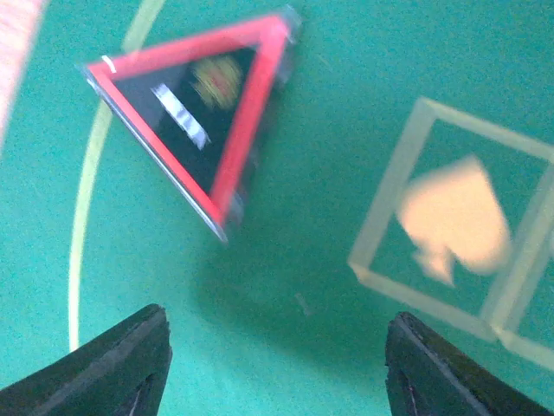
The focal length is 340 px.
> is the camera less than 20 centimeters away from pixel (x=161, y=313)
Yep
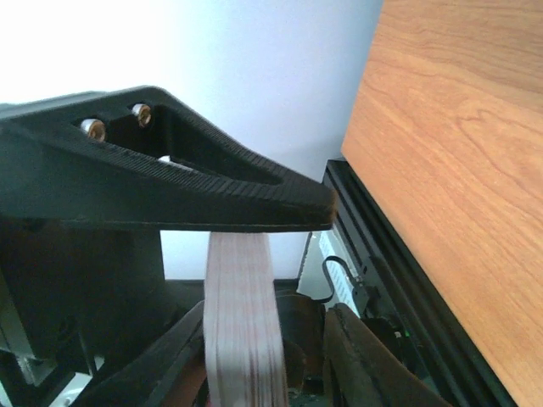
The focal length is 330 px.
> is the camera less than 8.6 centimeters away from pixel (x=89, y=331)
Nope
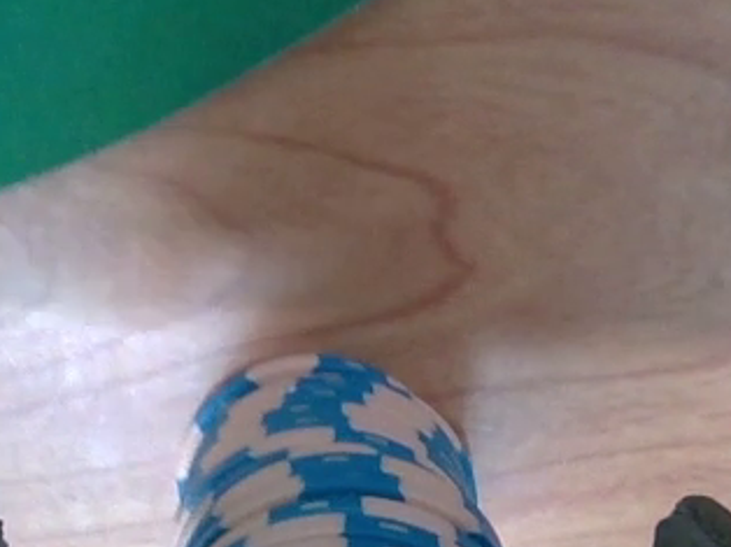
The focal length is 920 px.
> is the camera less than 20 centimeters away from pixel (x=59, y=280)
Yep
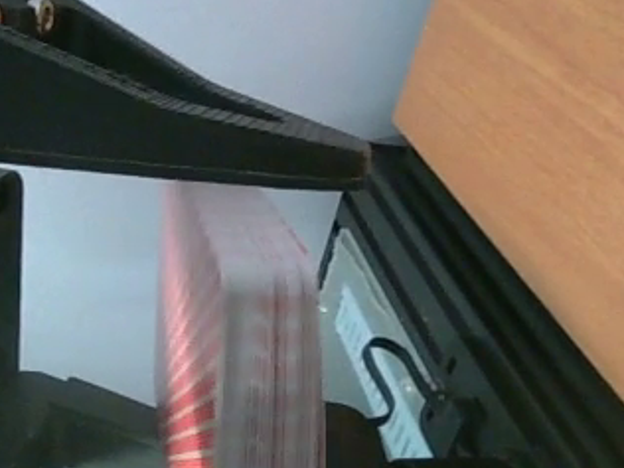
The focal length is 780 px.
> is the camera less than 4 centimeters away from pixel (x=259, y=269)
Nope
